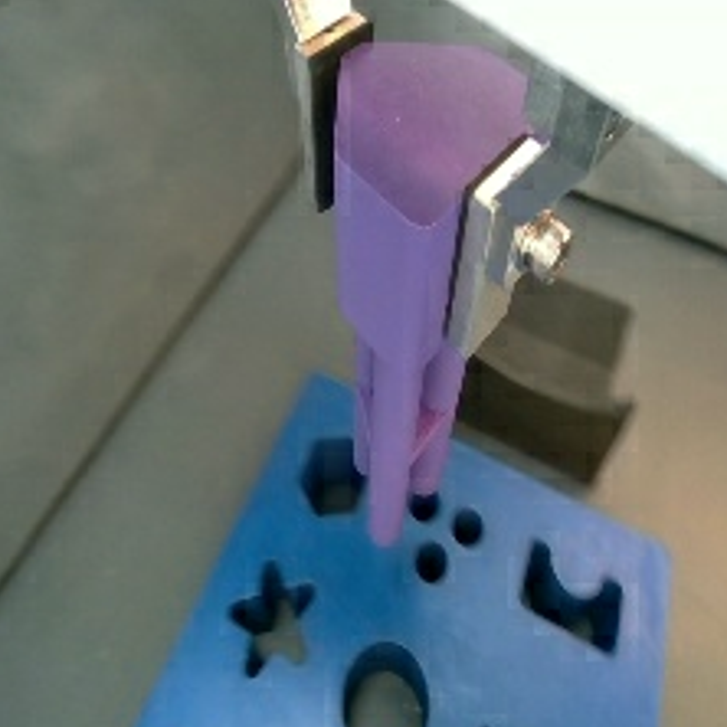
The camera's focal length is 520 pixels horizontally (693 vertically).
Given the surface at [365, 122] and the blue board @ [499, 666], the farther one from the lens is the blue board @ [499, 666].
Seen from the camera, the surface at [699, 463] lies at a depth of 0.359m.
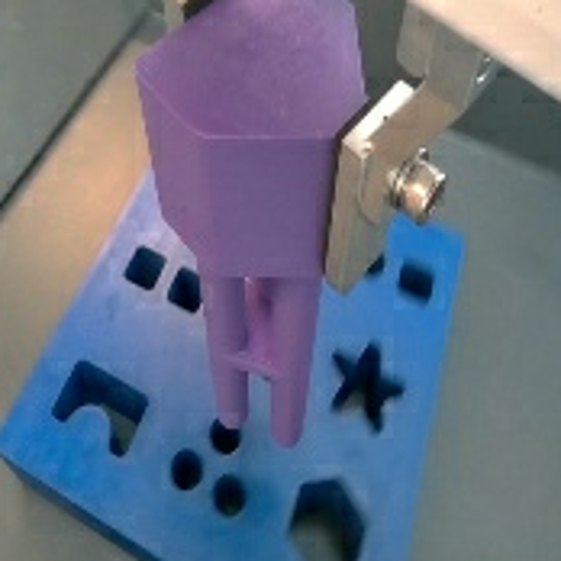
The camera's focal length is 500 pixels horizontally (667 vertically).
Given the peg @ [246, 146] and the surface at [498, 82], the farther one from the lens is the surface at [498, 82].
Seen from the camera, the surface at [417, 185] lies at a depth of 0.105m.
